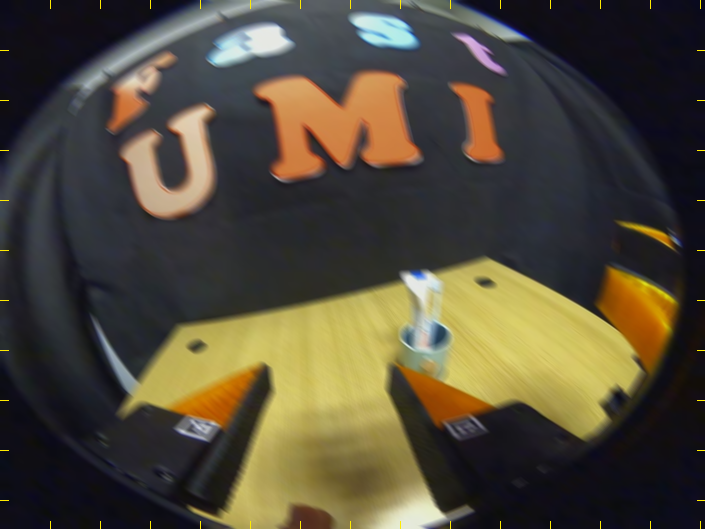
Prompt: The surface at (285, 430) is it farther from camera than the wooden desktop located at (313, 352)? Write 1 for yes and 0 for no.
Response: 0

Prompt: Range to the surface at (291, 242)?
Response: 0.533 m

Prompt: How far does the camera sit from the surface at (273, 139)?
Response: 0.416 m

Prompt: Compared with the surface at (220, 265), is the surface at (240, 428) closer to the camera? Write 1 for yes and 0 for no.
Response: 1

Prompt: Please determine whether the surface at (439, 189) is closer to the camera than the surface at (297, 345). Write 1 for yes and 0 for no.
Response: 0

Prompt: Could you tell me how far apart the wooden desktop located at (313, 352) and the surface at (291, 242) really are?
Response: 0.286 m

